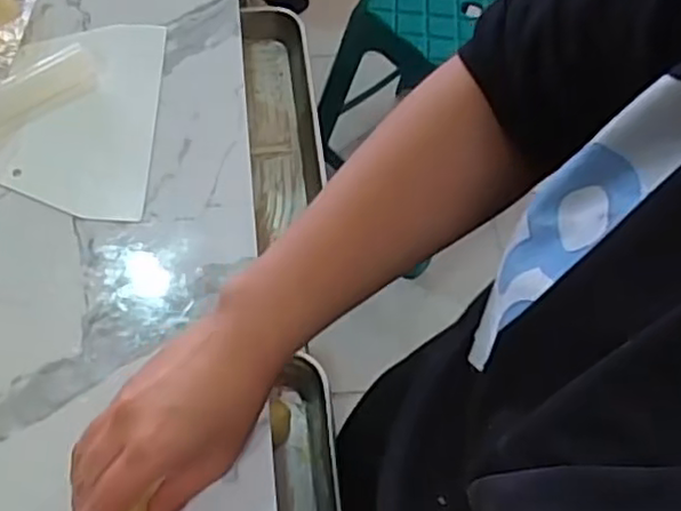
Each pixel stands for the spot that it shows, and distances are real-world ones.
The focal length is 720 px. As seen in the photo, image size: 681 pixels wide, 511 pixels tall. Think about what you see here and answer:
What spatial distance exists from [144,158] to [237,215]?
0.082 m

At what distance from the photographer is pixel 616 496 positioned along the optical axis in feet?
0.676

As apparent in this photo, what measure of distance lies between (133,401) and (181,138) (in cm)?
23.4

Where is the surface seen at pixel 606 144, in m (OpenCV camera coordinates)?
(0.085, -0.037, 0.255)

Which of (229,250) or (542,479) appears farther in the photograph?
(229,250)

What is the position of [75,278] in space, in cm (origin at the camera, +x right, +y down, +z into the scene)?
(-17.6, 1.5, 45.7)

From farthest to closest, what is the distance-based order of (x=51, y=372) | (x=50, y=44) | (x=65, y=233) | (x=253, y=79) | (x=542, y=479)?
(x=253, y=79) → (x=50, y=44) → (x=65, y=233) → (x=51, y=372) → (x=542, y=479)

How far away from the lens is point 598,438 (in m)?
0.213

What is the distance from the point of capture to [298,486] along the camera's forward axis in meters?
0.629

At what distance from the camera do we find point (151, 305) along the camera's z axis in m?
0.457

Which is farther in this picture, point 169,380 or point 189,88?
point 189,88

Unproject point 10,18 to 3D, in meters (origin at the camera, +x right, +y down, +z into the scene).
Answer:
(-0.254, -0.182, 0.513)

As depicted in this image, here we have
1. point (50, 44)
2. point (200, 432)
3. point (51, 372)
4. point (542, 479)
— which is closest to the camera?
point (542, 479)

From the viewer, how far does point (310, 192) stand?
31.10 inches

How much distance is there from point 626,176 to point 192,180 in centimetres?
32.4

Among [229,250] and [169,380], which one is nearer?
[169,380]

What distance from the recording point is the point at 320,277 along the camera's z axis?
14.68 inches

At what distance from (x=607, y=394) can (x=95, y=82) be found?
1.425ft

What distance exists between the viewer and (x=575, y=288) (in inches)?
9.58

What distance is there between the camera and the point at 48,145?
49.4 cm

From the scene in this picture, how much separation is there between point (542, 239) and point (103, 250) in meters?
0.303

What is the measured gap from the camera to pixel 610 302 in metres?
0.228

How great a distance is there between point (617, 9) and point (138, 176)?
0.319 metres
